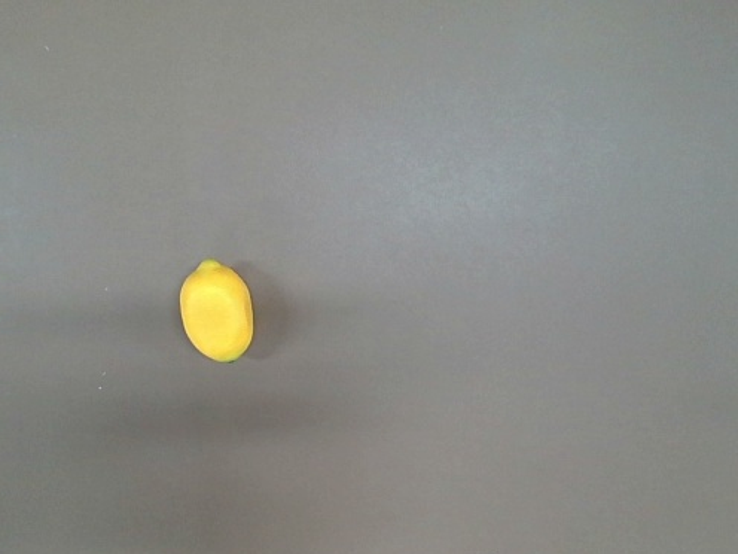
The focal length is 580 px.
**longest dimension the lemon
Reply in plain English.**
I'd put the lemon at 3.4 inches.

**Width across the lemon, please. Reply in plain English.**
Just about 2.4 inches.

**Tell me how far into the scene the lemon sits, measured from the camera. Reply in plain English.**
Close to 19.3 inches.

